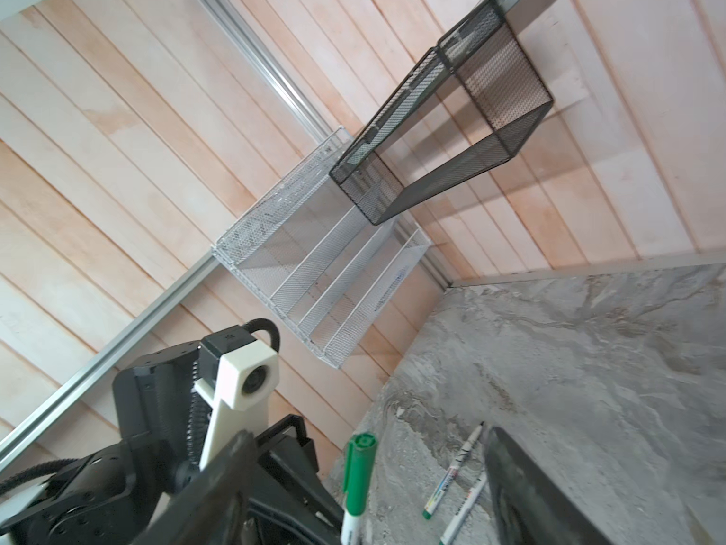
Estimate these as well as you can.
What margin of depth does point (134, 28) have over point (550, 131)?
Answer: 0.182 m
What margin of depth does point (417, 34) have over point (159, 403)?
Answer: 0.216 m
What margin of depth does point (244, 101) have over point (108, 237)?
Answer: 0.111 m
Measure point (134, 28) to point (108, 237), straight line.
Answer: 0.390 m
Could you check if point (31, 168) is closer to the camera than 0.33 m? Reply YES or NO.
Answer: NO
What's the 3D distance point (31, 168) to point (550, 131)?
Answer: 0.842 m
